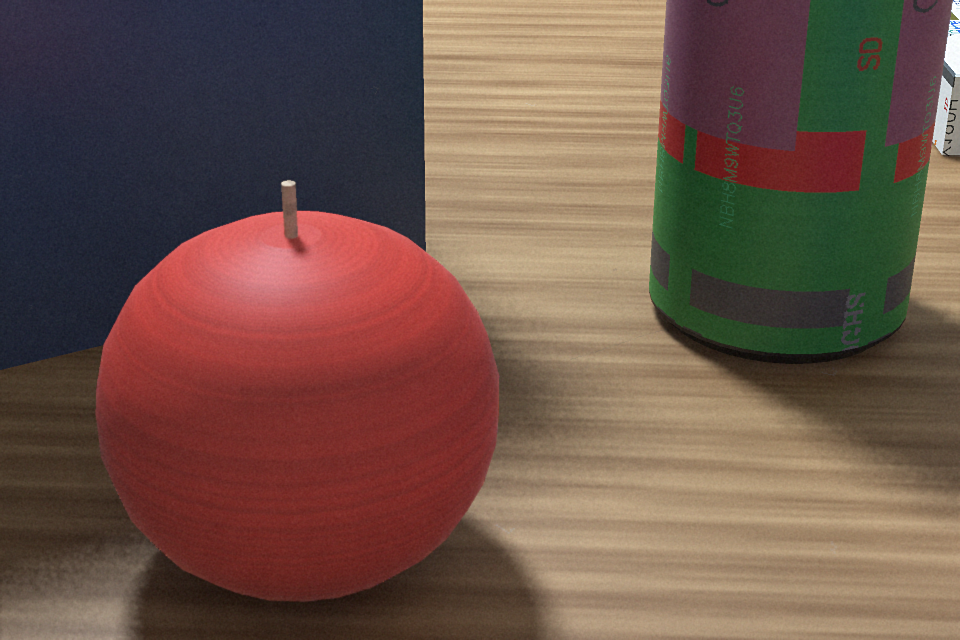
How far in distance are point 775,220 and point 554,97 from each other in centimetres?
20.2

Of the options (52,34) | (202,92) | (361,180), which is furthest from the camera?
(361,180)

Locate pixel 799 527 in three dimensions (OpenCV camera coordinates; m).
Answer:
(0.066, 0.043, 0.327)

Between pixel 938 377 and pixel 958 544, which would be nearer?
pixel 958 544

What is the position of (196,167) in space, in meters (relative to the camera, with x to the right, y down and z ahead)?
(-0.069, -0.037, 0.387)

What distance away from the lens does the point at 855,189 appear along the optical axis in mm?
363

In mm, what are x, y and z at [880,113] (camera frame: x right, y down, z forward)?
(90, -46, 356)

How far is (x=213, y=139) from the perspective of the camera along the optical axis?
387 mm

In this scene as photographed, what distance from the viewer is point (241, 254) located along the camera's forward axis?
28.1 centimetres

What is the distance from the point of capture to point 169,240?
0.392m

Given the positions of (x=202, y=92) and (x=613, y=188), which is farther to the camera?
(x=613, y=188)

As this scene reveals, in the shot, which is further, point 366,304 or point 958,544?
point 958,544

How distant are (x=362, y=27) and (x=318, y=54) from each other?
13 mm

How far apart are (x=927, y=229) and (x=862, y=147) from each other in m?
0.110

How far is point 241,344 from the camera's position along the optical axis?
0.267 metres

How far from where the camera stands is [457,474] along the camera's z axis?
0.283 metres

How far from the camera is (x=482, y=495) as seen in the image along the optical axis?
33.6 cm

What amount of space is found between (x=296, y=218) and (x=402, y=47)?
13.0 cm

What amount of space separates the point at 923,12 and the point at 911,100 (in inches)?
0.81

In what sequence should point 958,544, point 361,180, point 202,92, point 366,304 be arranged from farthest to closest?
point 361,180 > point 202,92 > point 958,544 > point 366,304

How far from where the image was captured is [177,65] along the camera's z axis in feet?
1.227

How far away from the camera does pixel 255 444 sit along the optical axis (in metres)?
0.265

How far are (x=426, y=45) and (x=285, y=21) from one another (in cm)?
22.8
